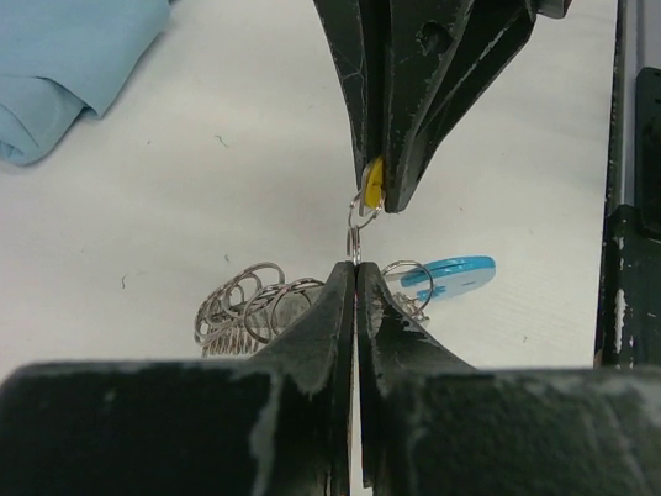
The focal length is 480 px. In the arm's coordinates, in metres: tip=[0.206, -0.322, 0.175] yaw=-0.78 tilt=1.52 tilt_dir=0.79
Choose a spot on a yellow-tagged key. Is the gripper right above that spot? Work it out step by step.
Yellow-tagged key: pixel (373, 179)
Spot straight below the gripper: (356, 409)
Error right in the picture ≈ 0.006 m
Error up in the picture ≈ 0.028 m
Picture right, in the arm's axes = (cos(yaw), sin(yaw)) = (cos(-0.78), sin(-0.78)) = (0.711, -0.703)
Picture up, in the arm's axes = (-sin(yaw), cos(yaw)) = (0.703, 0.711)
Move = error right × picture right + error up × picture up = 0.006 × (0.711, -0.703) + 0.028 × (0.703, 0.711) = (0.024, 0.016) m
New position = tip + move = (0.206, -0.322) + (0.024, 0.016) = (0.230, -0.306) m
Length of the move = √(0.024² + 0.016²) = 0.029 m
Lined up (within 0.02 m)? 0.029 ≥ 0.02, so no
